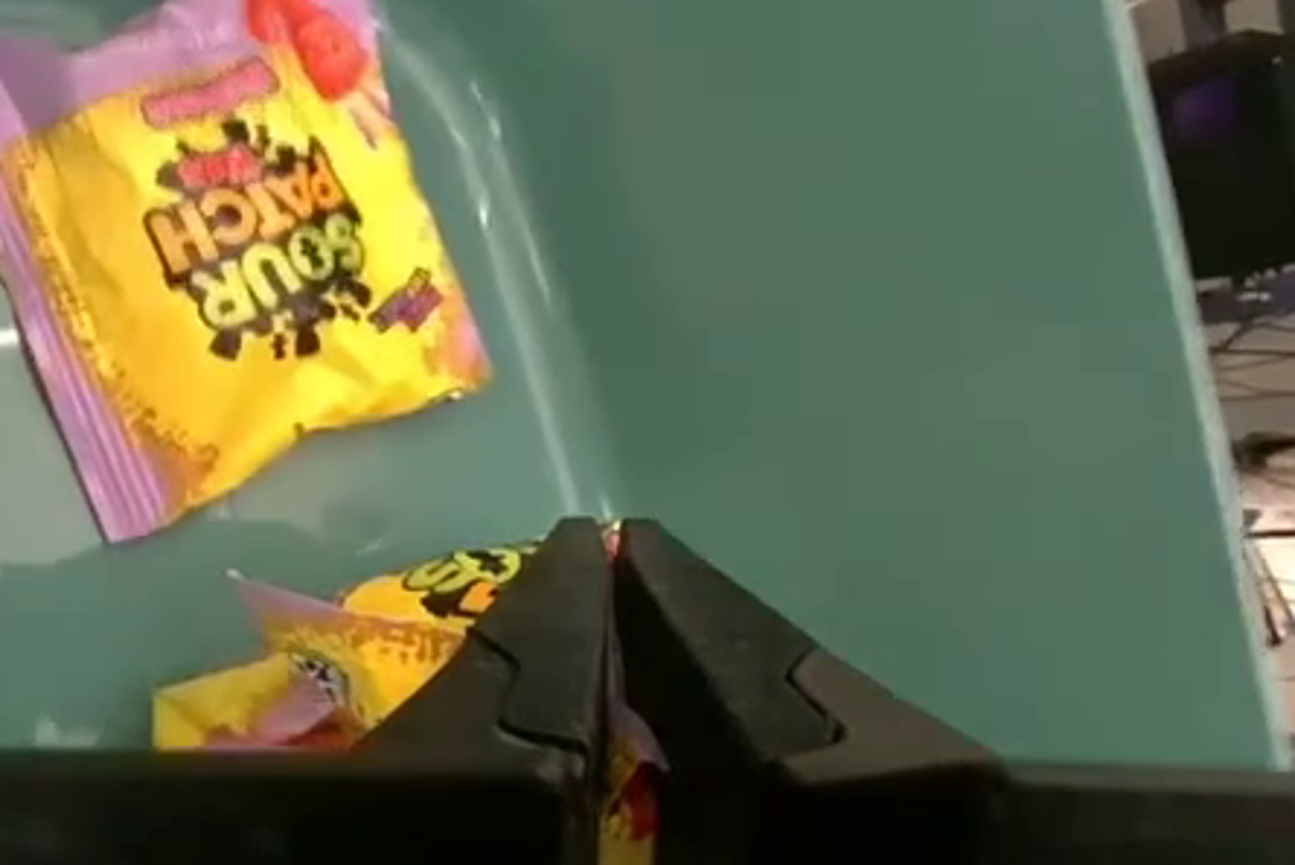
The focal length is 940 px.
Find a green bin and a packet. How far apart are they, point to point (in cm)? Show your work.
Green bin: pixel (769, 91), depth ~ 16.4 cm
Packet: pixel (181, 161), depth ~ 15.4 cm
Gap in the image plane ~ 10.0 cm
Depth gap = 16.4 - 15.4 = 1.0 cm
Total distance = sqrt(gap in the image plane**2 + depth gap**2) = sqrt(10.0**2 + 1.0**2) = 10.0 cm
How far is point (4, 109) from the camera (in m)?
0.147
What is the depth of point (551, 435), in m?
0.212
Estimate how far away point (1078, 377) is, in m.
0.142
